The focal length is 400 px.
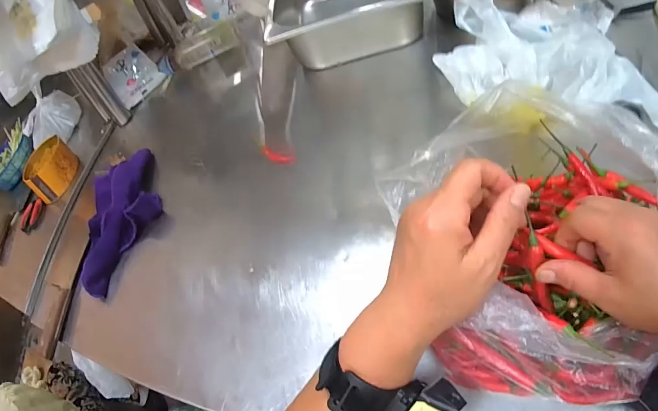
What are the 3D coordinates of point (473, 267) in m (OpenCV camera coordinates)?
(0.083, 0.037, 0.221)

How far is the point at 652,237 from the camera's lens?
17.9cm

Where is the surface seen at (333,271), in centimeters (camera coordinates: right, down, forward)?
(0.3, 6.9, 41.3)

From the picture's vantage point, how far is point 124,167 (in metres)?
0.606

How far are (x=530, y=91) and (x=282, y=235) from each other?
0.320 meters

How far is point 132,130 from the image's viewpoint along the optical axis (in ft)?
2.362

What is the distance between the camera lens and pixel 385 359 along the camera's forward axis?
24.3 cm

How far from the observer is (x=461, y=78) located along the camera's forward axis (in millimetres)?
467

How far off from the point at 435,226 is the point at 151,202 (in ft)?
1.483

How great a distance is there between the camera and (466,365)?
0.286 meters

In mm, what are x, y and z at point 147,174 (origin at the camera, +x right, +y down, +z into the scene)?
(-297, -44, 601)

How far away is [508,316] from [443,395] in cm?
7.2

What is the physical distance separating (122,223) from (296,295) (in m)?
0.307

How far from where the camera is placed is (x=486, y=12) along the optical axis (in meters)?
0.458

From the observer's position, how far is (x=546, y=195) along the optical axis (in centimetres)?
33.9

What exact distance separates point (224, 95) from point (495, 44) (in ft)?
1.495

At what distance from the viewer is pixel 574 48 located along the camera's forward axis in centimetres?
37.9

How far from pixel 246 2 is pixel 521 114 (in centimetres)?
56.7
